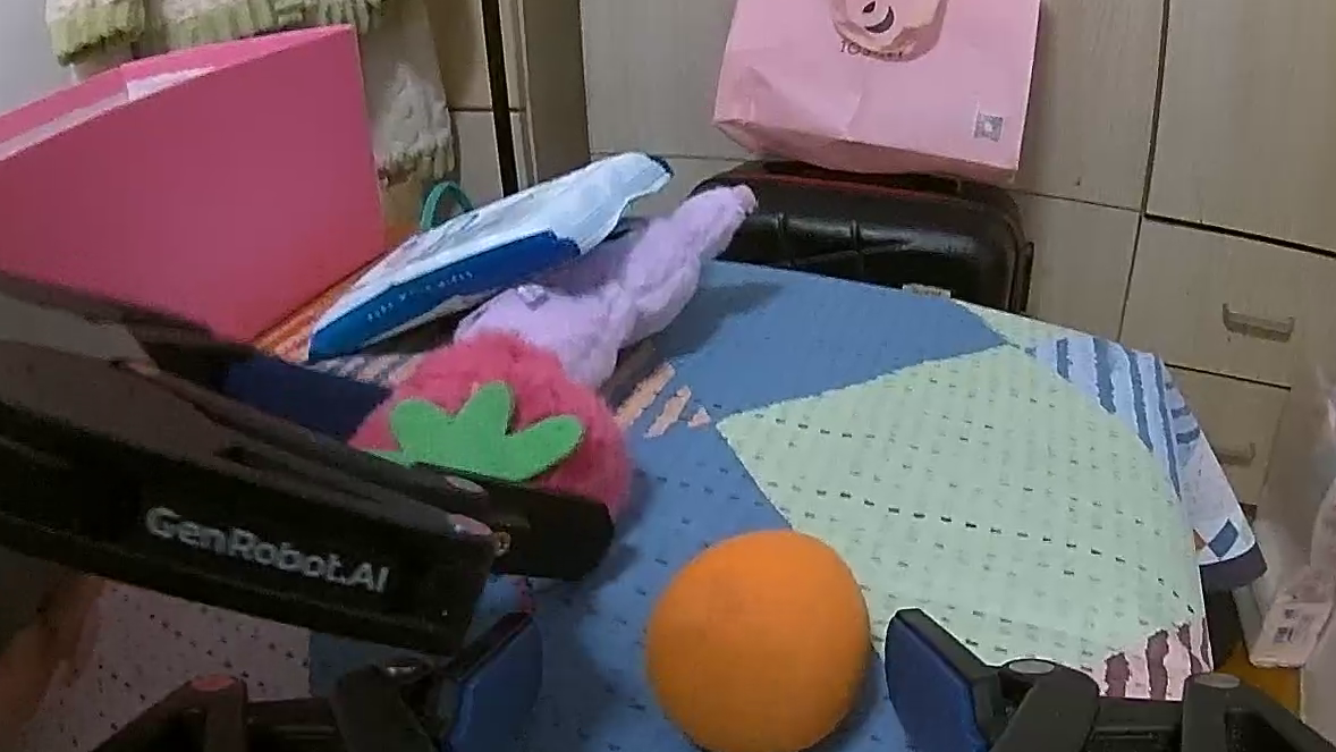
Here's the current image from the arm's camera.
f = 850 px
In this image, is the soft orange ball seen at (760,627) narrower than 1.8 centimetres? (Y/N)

N.

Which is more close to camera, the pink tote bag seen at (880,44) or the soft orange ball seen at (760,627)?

The soft orange ball.

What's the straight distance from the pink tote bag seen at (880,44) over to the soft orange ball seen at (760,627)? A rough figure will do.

77 centimetres.

